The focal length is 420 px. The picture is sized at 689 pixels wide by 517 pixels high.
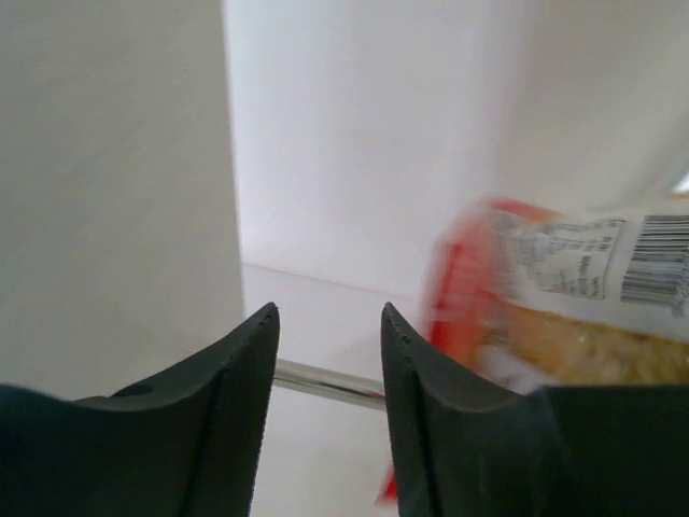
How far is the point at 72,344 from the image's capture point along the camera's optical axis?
0.17 metres

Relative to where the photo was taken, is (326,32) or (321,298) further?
(321,298)

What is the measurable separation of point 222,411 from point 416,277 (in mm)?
480

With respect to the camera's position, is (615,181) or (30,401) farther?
(615,181)

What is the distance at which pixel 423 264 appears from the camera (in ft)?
1.73

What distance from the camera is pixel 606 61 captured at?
0.32m

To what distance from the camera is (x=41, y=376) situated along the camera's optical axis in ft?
0.51

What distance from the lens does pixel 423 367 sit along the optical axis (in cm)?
8.8

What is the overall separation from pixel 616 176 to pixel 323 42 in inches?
11.56

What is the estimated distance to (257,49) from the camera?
36.7 cm

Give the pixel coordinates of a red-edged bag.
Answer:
(561, 312)

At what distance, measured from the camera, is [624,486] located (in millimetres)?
29

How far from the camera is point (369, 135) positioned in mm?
410

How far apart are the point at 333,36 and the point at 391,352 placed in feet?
1.04

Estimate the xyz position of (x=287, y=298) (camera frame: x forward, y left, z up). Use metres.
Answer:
(0.565, 0.076, -0.049)

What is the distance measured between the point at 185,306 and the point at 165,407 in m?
0.21

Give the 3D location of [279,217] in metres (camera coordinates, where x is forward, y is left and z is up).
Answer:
(0.520, 0.080, 0.056)

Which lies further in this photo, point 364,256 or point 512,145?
point 364,256
